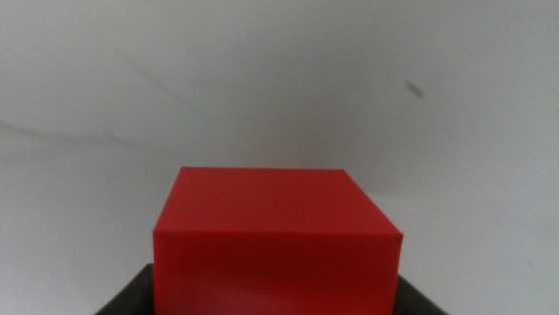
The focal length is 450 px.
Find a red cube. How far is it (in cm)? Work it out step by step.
Location: (277, 253)
Endpoints: (154, 263), (397, 263)
Size in pixels = 397 - 154 = 243 px
Real size ~ 5.2 cm
Distance from the camera = focal length * real size / size in pixels = 450 * 5.2 / 243 = 9.6 cm
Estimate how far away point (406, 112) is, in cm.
17.7
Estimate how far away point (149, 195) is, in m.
0.18
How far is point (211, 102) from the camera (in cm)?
17.4
